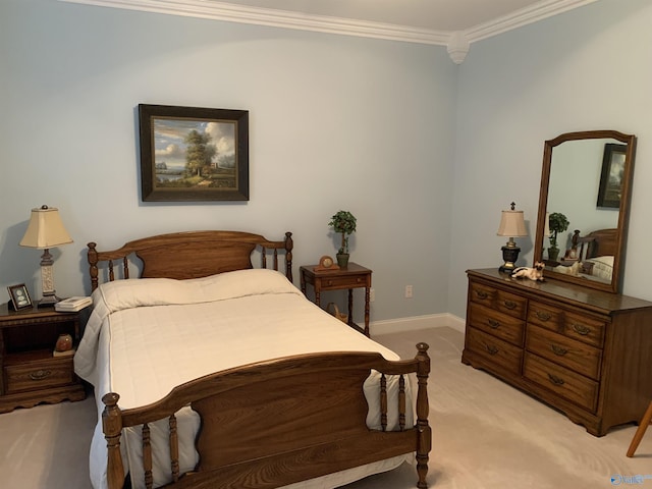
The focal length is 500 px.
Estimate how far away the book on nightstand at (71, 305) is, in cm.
309.8
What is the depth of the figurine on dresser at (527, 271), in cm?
345.7
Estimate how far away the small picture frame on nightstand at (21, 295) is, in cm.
314.1
